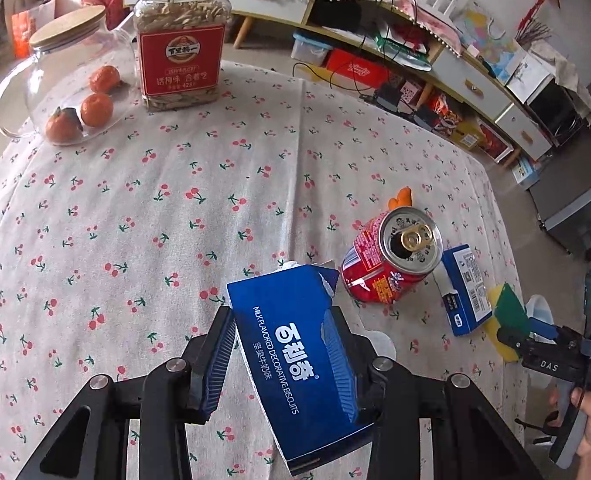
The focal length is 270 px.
- quick check: the red drink can at pixel [390, 253] or the point at [163, 209] closer to cam?
- The red drink can at pixel [390, 253].
- How far into the scene is the seed jar at pixel [180, 43], counting from the camera?
- About 18.1 centimetres.
- Would you say the torn blue biscuit box at pixel [298, 362] lies more than 20 centimetres from where the camera is? (Y/N)
- N.
- Work out how far the point at [339, 24] is from the camera's viewpoint.
- About 80.5 centimetres.
- Given the point at [293, 240] and the point at [407, 164], return the one closer to the camera.
- The point at [293, 240].
